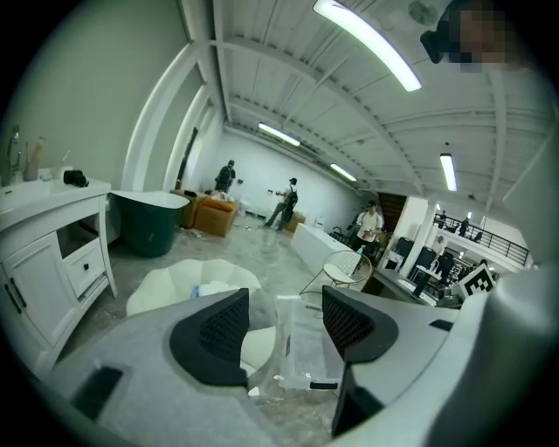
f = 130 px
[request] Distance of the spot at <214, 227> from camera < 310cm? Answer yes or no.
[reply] yes
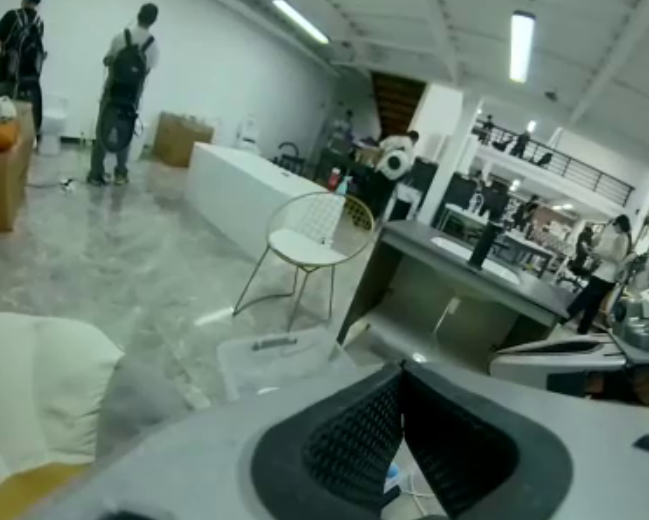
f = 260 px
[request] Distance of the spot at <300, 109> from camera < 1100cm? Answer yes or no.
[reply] yes
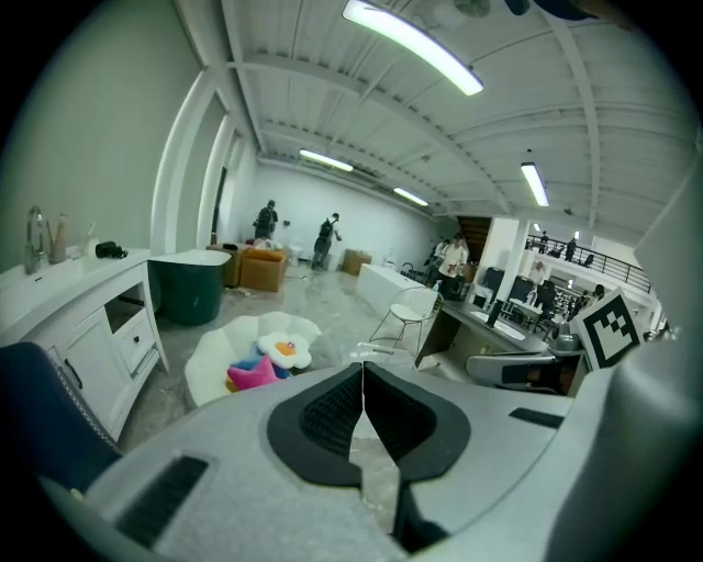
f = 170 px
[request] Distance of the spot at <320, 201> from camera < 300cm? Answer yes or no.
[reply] no
